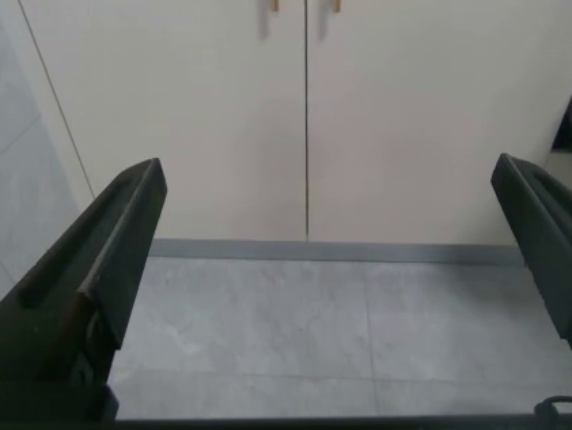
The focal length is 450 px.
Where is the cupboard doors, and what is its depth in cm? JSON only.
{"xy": [300, 76], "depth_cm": 68.0}
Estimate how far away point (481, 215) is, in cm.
86.4
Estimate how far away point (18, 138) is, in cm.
67.0
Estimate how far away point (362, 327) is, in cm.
90.9
